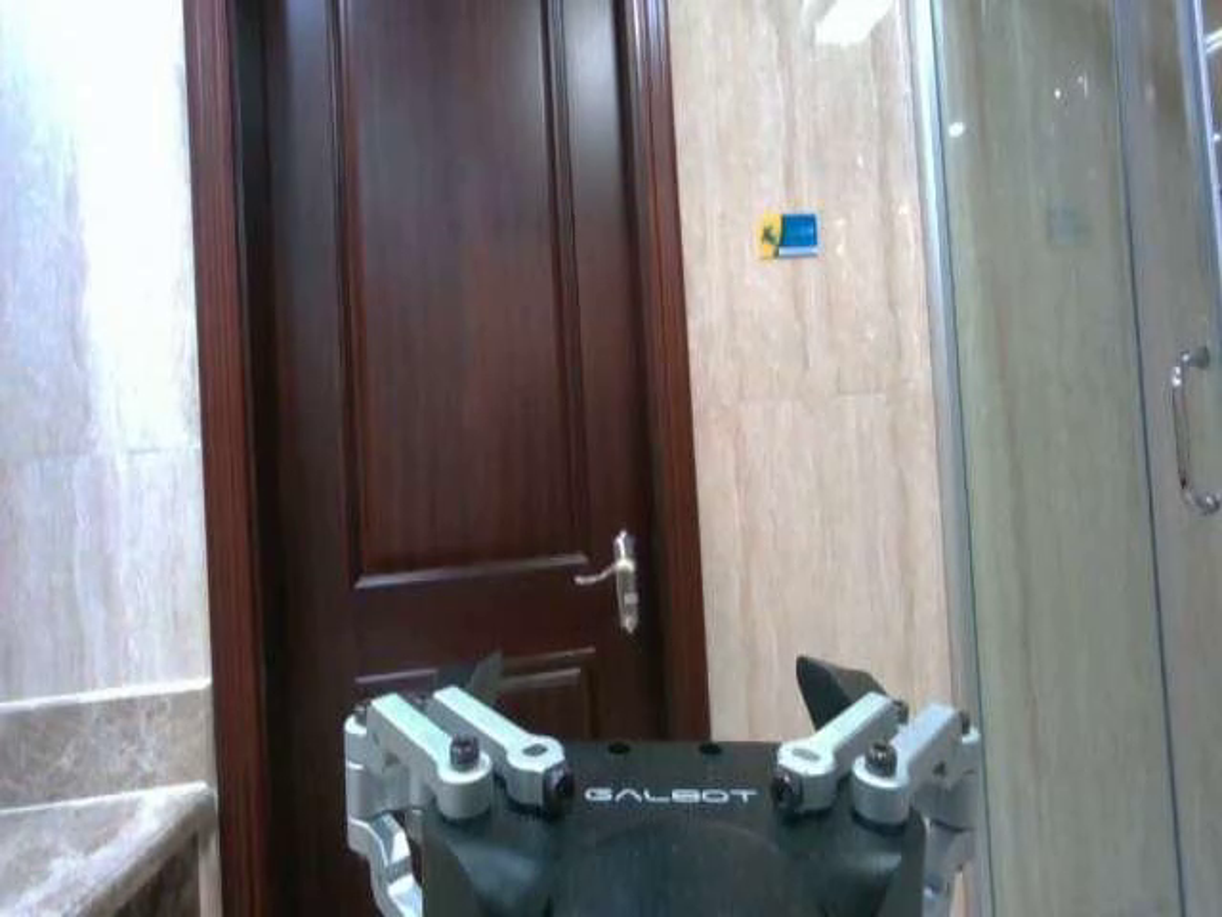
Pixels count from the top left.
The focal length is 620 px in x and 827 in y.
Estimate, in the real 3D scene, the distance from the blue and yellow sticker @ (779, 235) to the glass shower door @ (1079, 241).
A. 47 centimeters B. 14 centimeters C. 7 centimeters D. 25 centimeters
A
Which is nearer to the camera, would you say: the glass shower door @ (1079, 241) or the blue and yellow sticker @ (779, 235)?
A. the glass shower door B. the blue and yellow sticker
A
